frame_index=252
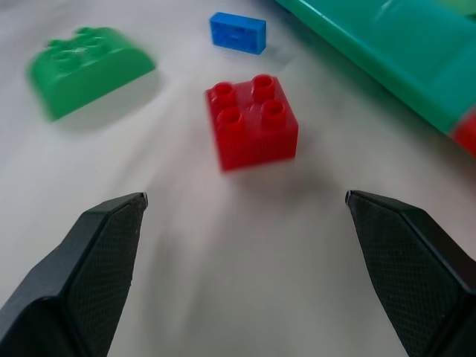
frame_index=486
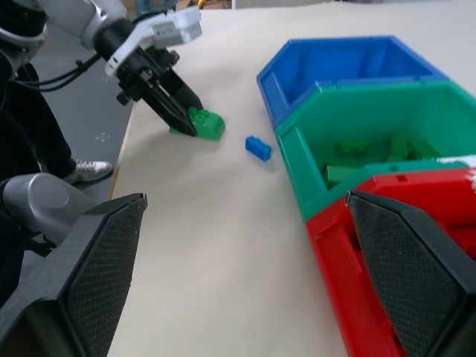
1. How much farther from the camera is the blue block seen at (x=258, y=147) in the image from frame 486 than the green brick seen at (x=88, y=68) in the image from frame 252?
0.172 m
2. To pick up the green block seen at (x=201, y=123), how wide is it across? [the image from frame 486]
~0.040 m
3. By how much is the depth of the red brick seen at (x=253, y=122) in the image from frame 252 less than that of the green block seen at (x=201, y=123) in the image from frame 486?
0.233 m
